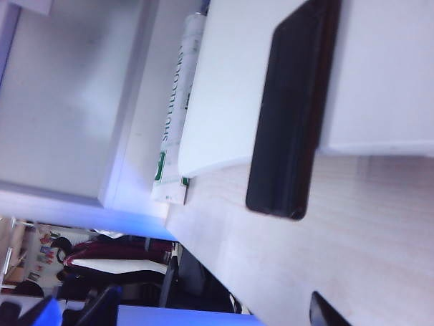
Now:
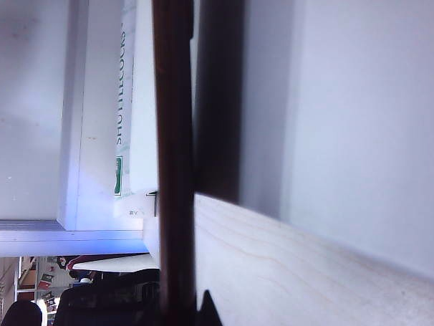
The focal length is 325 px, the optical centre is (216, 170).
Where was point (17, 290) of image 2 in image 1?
[1, 285]
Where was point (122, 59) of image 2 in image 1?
[177, 74]
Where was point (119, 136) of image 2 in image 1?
[166, 134]
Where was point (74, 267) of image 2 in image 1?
[73, 262]
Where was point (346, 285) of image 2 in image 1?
[349, 213]
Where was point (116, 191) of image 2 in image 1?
[156, 178]
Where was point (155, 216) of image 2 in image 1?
[185, 204]
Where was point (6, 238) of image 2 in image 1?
[55, 206]
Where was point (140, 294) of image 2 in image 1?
[136, 295]
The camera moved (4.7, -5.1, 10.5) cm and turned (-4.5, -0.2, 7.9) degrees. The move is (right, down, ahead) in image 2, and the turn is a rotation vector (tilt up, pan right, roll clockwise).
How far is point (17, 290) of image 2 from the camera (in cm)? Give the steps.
In image 1: (1, 285)
Lens distortion: small
With the camera's turn undone = (1, 285) rotated by (4.5, 0.2, -7.9) degrees = (24, 284)
Disparity in x = 24 − 17 = 7 px, too small to triangulate
Depth by eye ≈ 491.1 cm
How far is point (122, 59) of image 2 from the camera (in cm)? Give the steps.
In image 1: (177, 74)
Lens distortion: small
With the camera's turn undone = (177, 74) rotated by (4.5, 0.2, -7.9) degrees = (162, 52)
Disparity in x = 162 − 122 = 40 px
Pixels from centre = 162 − 216 = -54 px
Depth = (focal length × move right − pixels from centre × move ahead) / disparity = (325 × 4.7 − (-54) × 10.5) / 40 = (1527.5 − (-567)) / 40 = 2094.5 / 40 = 52.4 cm
